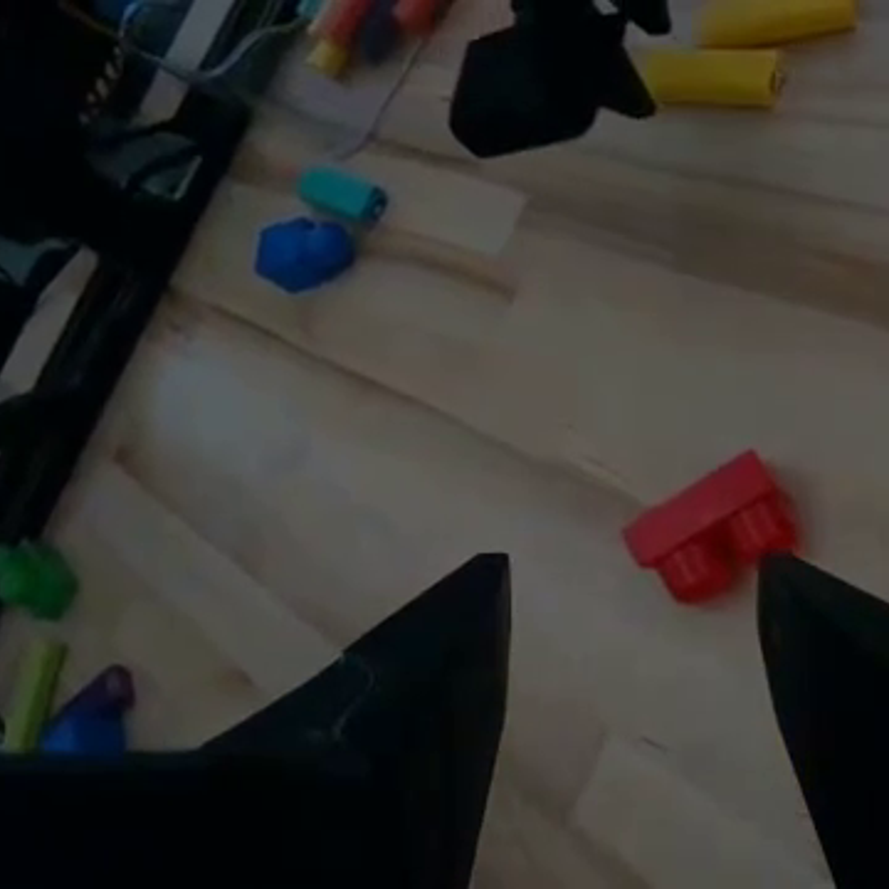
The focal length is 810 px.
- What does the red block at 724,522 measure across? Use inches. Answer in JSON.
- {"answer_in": 2}
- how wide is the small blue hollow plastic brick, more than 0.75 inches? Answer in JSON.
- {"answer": true}
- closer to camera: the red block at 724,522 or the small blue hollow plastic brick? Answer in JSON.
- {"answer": "red block"}
